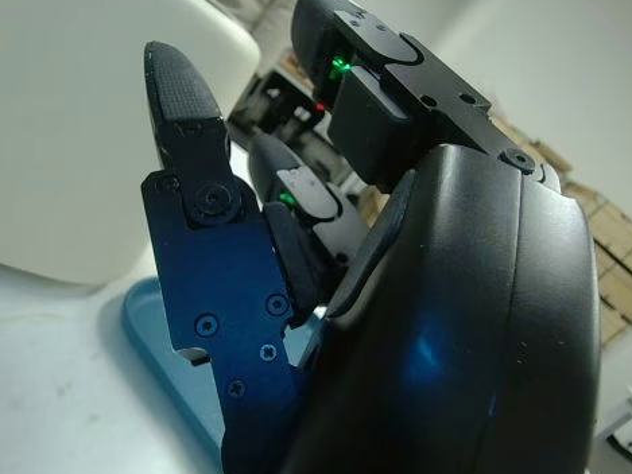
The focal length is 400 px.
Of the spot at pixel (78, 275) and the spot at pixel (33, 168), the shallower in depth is the spot at pixel (33, 168).
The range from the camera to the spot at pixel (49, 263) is 22.5 cm.
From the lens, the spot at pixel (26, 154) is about 19.1 cm away.
